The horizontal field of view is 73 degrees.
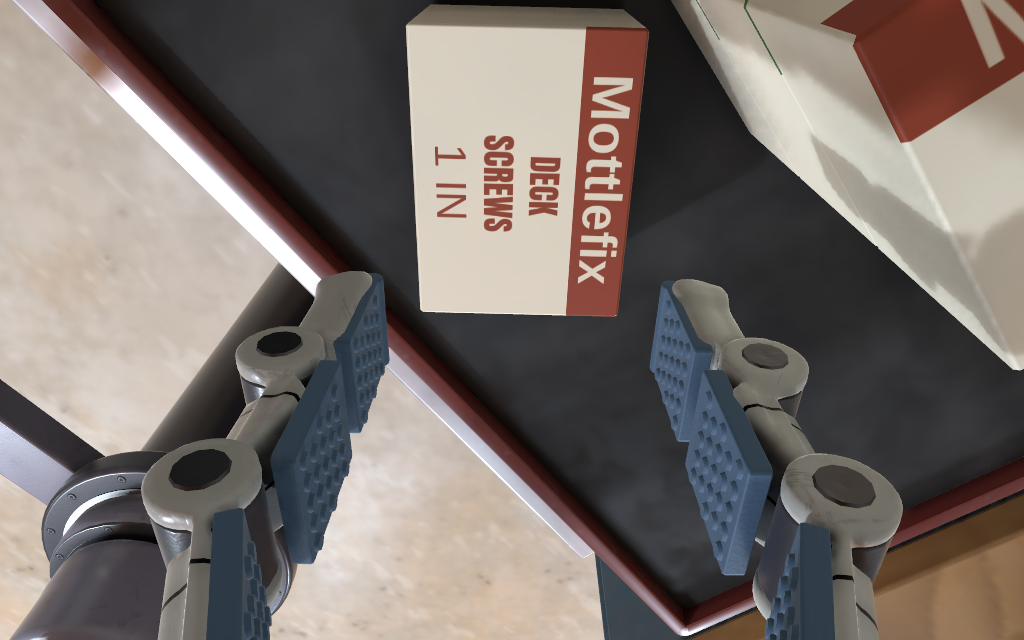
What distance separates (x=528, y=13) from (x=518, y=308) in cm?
9.8

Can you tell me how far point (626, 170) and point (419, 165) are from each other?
65mm

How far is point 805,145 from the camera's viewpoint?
175 mm

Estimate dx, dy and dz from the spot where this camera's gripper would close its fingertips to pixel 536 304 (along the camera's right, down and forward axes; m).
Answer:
(0.007, -0.013, 0.101)

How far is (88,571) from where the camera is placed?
0.402 m

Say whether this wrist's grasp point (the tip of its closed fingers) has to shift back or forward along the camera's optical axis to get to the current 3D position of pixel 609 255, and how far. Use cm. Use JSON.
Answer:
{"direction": "forward", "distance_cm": 9.2}

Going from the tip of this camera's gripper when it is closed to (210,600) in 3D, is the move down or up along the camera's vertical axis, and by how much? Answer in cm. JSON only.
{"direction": "down", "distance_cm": 2.3}

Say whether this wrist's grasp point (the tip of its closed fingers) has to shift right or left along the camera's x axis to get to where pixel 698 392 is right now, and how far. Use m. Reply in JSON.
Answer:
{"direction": "right", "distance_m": 0.033}

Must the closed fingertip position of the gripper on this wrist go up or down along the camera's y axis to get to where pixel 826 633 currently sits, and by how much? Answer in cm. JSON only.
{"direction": "down", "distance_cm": 2.6}

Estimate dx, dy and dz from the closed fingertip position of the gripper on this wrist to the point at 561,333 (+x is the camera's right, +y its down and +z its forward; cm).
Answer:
(2.1, -0.2, 17.1)

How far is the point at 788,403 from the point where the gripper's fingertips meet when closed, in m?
0.051

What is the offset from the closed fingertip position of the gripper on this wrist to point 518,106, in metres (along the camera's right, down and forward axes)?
(0.000, -0.072, 0.068)

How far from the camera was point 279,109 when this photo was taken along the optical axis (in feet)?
0.863

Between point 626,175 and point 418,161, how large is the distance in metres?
0.066

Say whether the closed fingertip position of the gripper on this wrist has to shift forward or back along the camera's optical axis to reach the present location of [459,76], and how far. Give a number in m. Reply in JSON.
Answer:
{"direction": "forward", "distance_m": 0.064}

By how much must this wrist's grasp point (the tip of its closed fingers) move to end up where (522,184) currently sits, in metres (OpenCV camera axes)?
(0.002, -0.051, 0.080)

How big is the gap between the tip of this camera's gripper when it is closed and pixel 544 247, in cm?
9.6

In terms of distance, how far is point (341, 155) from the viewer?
0.272 meters

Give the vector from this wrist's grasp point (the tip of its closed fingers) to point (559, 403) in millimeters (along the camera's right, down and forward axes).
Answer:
(21, 32, 190)

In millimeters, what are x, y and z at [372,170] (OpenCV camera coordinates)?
(-56, -60, 274)
